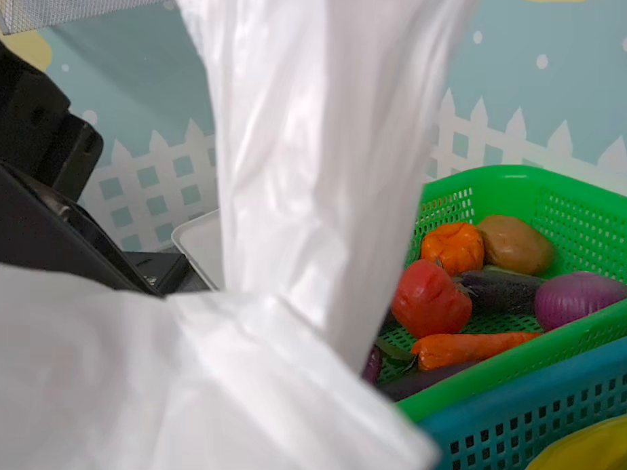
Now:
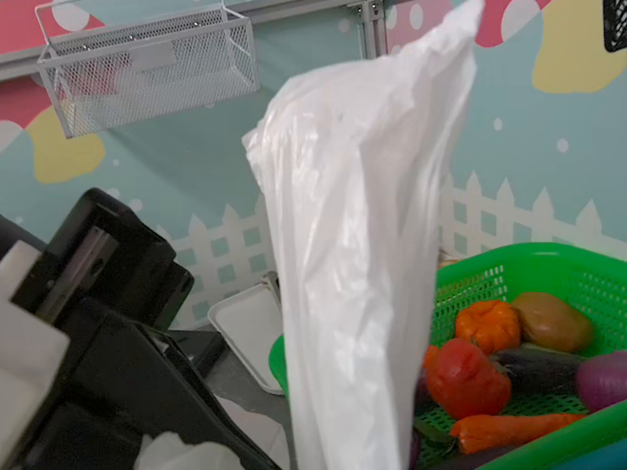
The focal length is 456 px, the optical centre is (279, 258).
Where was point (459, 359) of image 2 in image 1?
[424, 279]
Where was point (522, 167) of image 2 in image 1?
[498, 84]
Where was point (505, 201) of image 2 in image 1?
[479, 121]
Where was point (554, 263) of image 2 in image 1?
[523, 186]
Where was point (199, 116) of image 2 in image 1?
[157, 18]
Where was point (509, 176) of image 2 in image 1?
[485, 95]
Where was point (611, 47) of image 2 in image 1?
out of view
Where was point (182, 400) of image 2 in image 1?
moved
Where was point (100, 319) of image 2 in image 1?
moved
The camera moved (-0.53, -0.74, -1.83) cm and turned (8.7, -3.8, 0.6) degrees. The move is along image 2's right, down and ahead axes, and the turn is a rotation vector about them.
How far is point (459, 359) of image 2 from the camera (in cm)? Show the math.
Match in image 1: (424, 279)
Lens distortion: small, but non-square pixels can throw off triangulation
Estimated depth: about 41.9 cm
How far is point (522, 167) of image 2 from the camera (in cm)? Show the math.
Match in image 1: (498, 84)
Lens distortion: small, but non-square pixels can throw off triangulation
Estimated depth: about 56.6 cm
